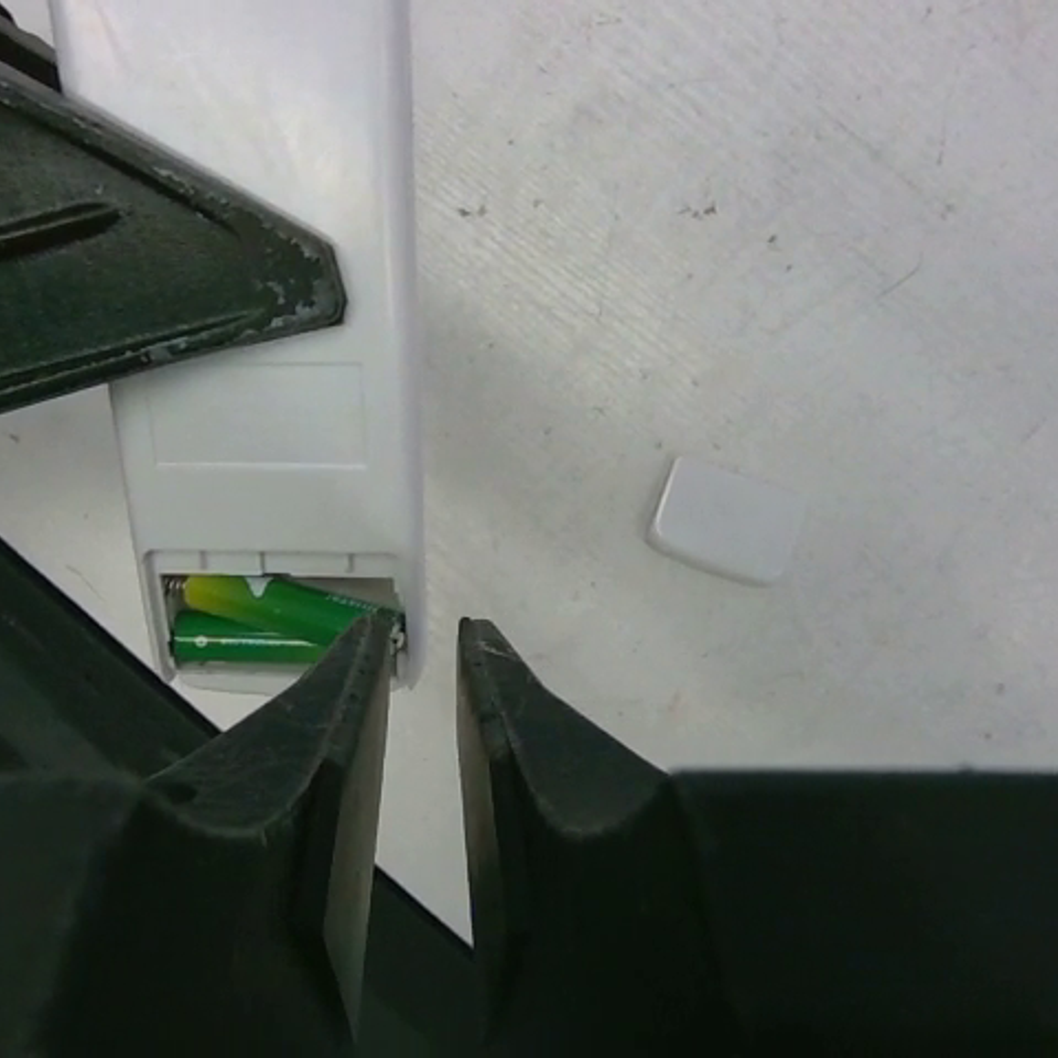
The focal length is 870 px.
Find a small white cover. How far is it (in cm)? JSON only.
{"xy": [728, 519], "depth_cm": 30.7}
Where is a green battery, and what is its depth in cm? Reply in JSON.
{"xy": [254, 642], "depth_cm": 16.8}
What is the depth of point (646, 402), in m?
0.31
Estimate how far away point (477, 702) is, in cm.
10.4
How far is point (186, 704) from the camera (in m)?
0.35
